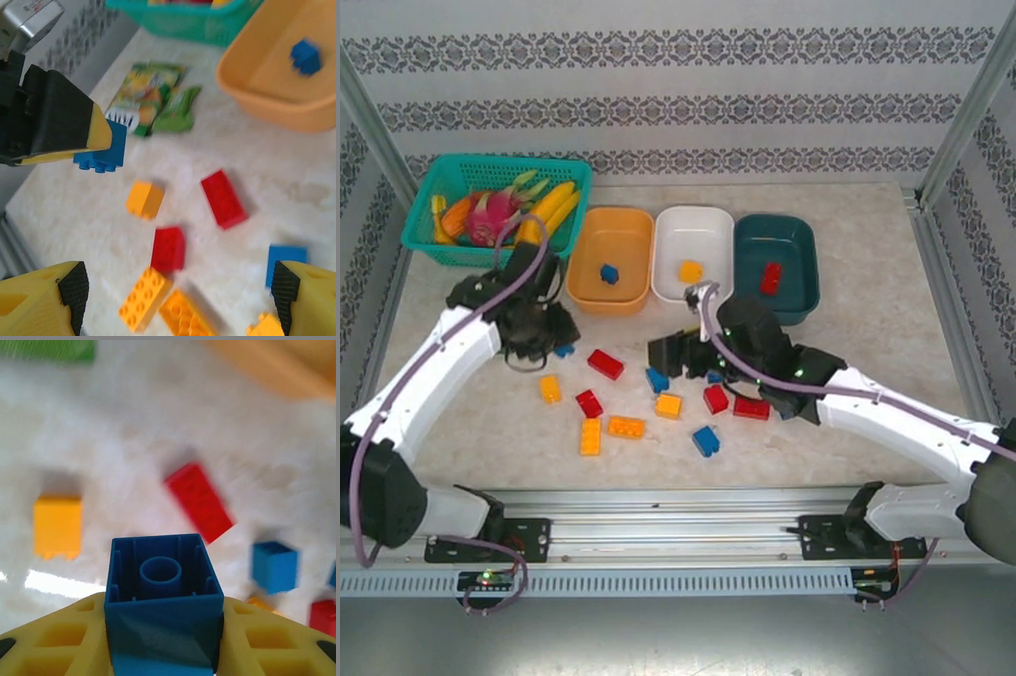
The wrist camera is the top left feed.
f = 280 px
1. Could you tell me how far to the left or right the snack packet at [154, 98] is from the fingers?
left by 4.0 centimetres
2. What is the forward (approach-axis) distance from the jaw tips to the snack packet at [154, 98]?
39.3 centimetres
